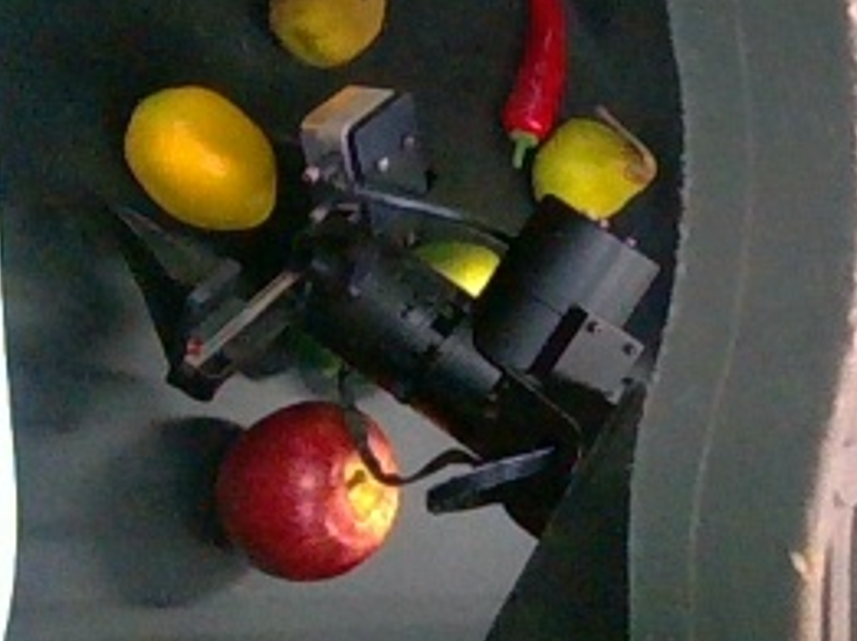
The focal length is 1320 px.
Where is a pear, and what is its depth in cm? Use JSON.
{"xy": [595, 166], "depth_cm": 84.2}
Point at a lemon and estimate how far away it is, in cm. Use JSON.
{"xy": [326, 1], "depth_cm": 67.0}
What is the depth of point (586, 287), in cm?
51.4
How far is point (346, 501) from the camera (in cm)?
57.6
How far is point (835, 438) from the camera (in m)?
0.063
